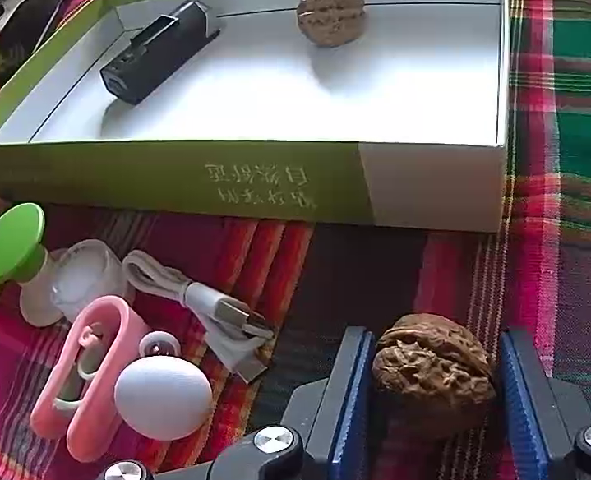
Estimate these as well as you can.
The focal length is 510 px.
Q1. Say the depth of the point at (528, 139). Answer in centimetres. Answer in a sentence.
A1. The point at (528, 139) lies at roughly 16.0 cm from the camera.

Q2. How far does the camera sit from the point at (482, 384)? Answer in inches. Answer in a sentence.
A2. Along the camera's viewing axis, the point at (482, 384) is 4.0 in out.

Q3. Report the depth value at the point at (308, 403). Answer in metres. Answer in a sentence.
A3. The z-distance from the camera to the point at (308, 403) is 0.095 m.

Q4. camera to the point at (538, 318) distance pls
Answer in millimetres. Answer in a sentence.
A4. Seen from the camera, the point at (538, 318) lies at a depth of 122 mm.

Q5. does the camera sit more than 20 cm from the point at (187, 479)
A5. No

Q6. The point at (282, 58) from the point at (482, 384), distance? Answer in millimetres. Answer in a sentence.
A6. The real-world distance between the point at (282, 58) and the point at (482, 384) is approximately 178 mm.

